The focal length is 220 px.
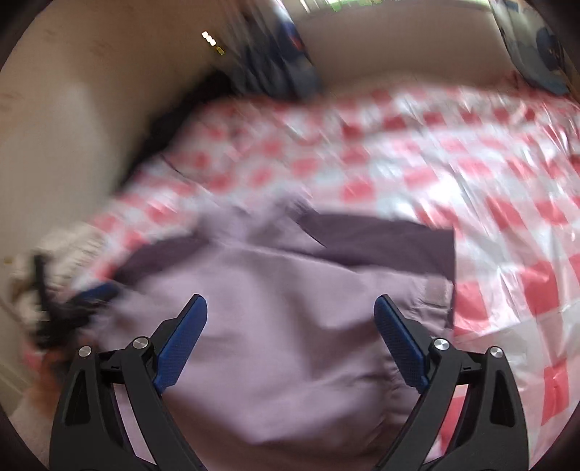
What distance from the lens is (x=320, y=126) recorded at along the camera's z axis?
21.19 inches

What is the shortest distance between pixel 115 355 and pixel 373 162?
44.2 centimetres

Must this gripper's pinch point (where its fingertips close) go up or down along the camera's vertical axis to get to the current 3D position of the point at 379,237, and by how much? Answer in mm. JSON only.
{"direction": "up", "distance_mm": 36}

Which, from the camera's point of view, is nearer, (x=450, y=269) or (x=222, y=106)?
(x=450, y=269)

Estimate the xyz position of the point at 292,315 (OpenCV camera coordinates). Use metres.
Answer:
(0.002, 0.062, 0.169)

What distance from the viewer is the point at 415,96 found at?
438mm

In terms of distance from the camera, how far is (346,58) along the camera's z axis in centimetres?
63.3

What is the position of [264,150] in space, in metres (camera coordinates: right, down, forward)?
(-0.066, -0.230, 0.564)

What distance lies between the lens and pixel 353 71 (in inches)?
26.11

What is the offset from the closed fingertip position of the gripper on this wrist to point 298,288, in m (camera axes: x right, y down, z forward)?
(0.007, 0.006, 0.052)

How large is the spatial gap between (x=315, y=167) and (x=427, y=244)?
1.024 feet

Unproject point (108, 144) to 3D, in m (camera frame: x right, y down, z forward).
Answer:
(-0.758, -0.390, 0.643)

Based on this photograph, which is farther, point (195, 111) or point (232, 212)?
point (195, 111)

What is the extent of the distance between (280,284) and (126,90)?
114.7 cm

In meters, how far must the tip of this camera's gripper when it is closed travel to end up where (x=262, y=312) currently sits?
0.058

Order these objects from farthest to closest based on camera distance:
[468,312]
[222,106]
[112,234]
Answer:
[222,106] → [112,234] → [468,312]

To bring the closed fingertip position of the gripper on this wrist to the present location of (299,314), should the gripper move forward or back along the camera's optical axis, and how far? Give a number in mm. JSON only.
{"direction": "forward", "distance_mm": 39}

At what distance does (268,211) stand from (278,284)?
14.2 centimetres

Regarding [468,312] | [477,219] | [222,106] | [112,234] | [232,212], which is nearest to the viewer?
[468,312]

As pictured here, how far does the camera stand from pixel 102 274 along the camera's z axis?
1.169 ft

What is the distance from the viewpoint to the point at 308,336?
0.156 meters

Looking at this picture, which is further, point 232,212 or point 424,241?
point 232,212

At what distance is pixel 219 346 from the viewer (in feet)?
0.524

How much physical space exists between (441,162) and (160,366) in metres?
0.437

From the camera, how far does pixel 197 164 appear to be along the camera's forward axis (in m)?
0.627

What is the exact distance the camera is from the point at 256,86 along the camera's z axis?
0.764 m

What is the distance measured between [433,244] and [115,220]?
652mm
